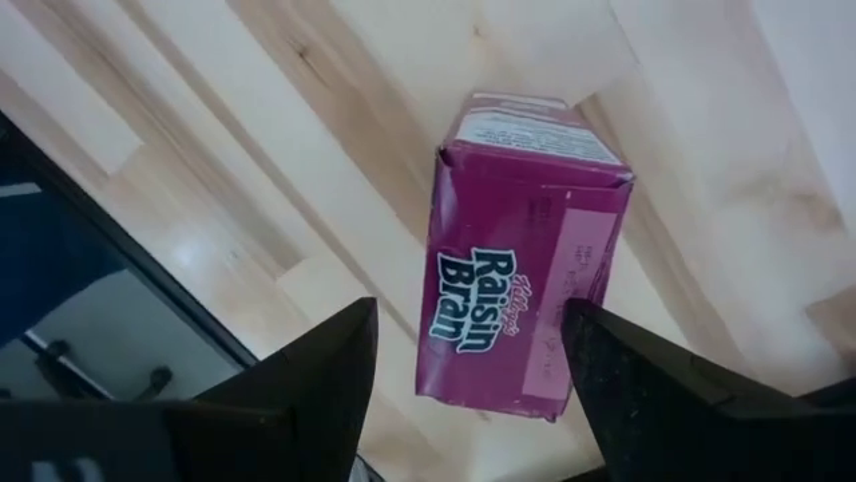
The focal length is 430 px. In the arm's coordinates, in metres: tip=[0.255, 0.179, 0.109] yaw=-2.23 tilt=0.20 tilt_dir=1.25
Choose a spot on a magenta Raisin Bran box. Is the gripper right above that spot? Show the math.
Magenta Raisin Bran box: pixel (515, 268)
Where the gripper would land: (474, 316)
Offset right in the picture ≈ 0.010 m
Offset up in the picture ≈ 0.014 m
Picture right, in the arm's axes = (cos(yaw), sin(yaw)) = (cos(-2.23), sin(-2.23)) = (-0.612, -0.790)
Picture up, in the arm's axes = (-sin(yaw), cos(yaw)) = (0.790, -0.612)
Move = offset right × picture right + offset up × picture up = 0.010 × (-0.612, -0.790) + 0.014 × (0.790, -0.612) = (0.005, -0.016) m
New position = tip + move = (0.255, 0.179) + (0.005, -0.016) = (0.260, 0.163) m
Length of the move = √(0.005² + (-0.016)²) = 0.017 m
Lined up (within 0.02 m)? 0.017 < 0.02, so yes
